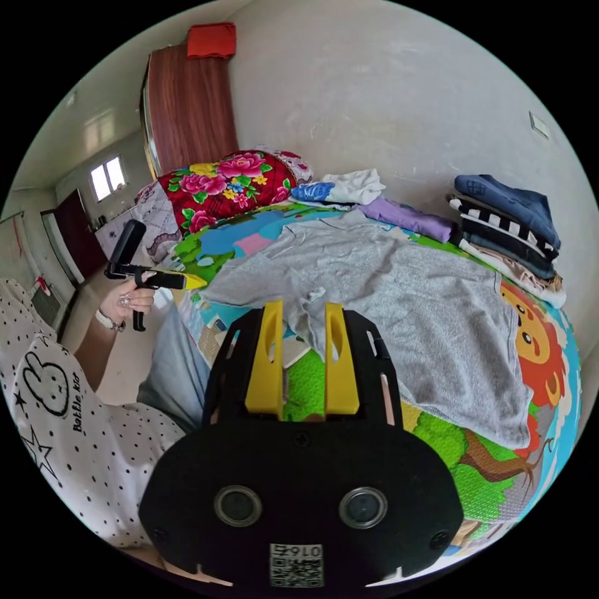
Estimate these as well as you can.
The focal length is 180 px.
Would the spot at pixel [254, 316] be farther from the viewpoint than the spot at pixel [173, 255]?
No.

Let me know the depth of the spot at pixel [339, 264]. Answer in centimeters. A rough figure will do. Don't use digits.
Forty-one centimetres.

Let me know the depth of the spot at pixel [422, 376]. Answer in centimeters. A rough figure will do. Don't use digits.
Twenty centimetres.

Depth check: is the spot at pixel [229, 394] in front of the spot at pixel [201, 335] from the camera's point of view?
Yes.

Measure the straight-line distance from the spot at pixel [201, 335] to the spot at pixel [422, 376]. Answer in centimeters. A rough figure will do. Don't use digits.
Forty-two centimetres.

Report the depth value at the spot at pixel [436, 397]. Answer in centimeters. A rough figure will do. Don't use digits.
Seventeen centimetres.

